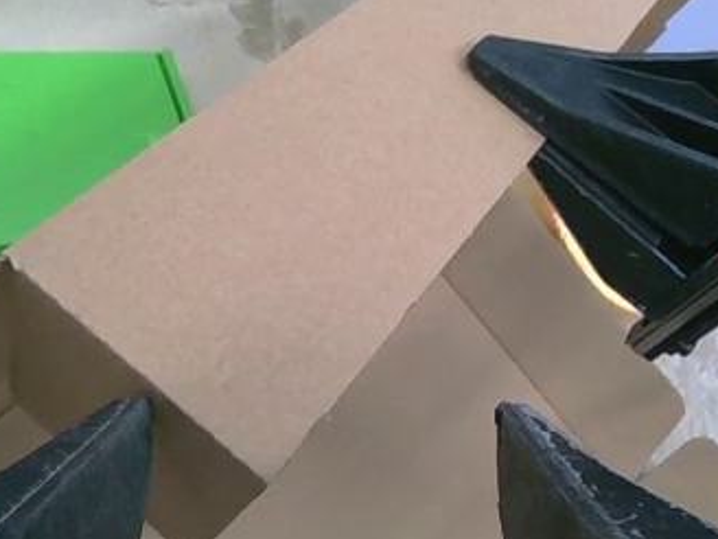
> Ranking point (714, 226) and point (143, 296) by distance from the camera, which comes out farther?
Options: point (143, 296) | point (714, 226)
point (714, 226)
> Which sits closer to the camera, point (467, 69) or point (106, 285), in this frame?
Options: point (467, 69) | point (106, 285)
point (106, 285)
> Which lies at a shorter distance from the camera: point (222, 469) or point (441, 531)?
Options: point (222, 469) | point (441, 531)
point (222, 469)
